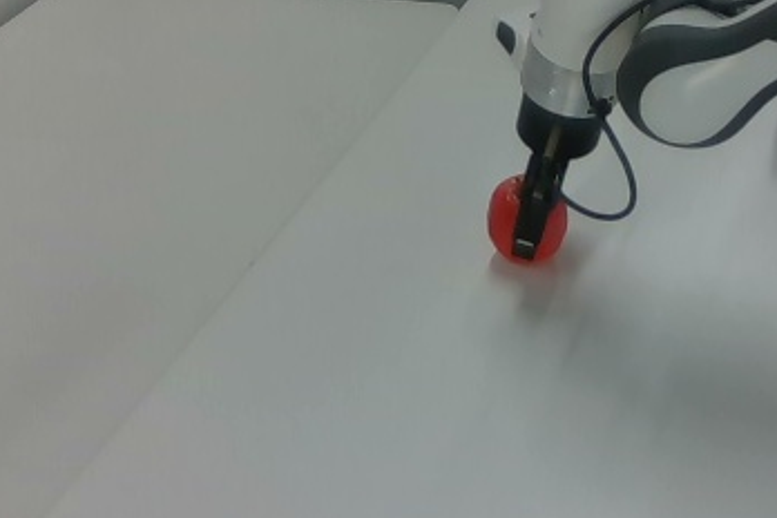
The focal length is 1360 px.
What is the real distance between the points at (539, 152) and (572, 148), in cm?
2.9
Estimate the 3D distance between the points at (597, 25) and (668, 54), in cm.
9.9
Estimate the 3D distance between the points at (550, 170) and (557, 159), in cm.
1.4
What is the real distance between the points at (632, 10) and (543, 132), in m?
0.144
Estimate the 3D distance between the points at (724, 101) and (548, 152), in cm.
22.0
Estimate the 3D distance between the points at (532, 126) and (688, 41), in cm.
21.6
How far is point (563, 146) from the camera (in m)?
1.157
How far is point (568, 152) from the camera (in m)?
1.164
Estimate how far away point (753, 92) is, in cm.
97.2
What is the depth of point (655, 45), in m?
0.978
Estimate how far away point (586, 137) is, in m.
1.155
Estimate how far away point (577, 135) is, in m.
1.149
